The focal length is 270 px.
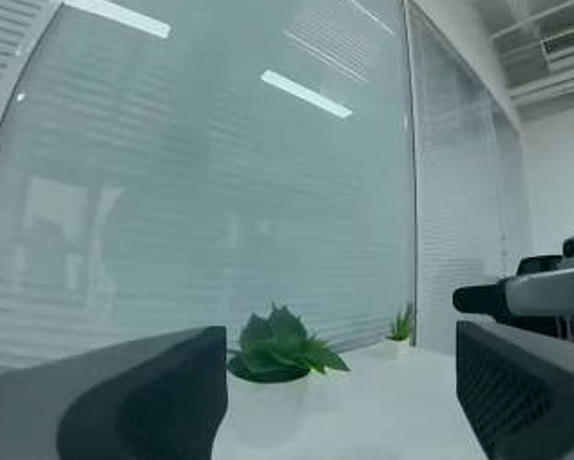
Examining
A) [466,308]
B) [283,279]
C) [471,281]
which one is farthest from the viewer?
[471,281]

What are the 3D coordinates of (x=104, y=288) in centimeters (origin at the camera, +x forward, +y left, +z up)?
(42.0, 29.5, -9.8)

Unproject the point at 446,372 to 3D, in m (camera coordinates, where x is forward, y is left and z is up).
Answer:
(0.485, -0.316, -0.312)

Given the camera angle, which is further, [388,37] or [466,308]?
[388,37]

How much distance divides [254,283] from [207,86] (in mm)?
409

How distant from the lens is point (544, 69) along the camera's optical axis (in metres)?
1.766

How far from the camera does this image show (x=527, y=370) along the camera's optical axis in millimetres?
45

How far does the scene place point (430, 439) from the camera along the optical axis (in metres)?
0.285

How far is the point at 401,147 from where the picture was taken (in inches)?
33.14

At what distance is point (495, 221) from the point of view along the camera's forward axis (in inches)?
52.19

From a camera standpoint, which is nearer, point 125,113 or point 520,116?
point 125,113

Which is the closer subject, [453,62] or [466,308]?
[466,308]

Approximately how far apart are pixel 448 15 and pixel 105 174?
2031mm

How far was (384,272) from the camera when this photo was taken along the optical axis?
30.13 inches

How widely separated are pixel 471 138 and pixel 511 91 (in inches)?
67.07

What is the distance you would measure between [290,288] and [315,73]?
55.5 cm

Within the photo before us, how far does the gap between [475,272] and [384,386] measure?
3.210 ft

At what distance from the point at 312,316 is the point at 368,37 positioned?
3.016 feet

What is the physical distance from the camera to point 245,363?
0.288 metres

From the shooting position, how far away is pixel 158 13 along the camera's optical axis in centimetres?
45.0

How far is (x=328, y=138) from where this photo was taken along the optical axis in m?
0.676

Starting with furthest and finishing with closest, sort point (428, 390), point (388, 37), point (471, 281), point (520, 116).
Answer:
point (520, 116)
point (471, 281)
point (388, 37)
point (428, 390)

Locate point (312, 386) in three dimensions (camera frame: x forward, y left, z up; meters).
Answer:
(0.479, -0.037, -0.290)
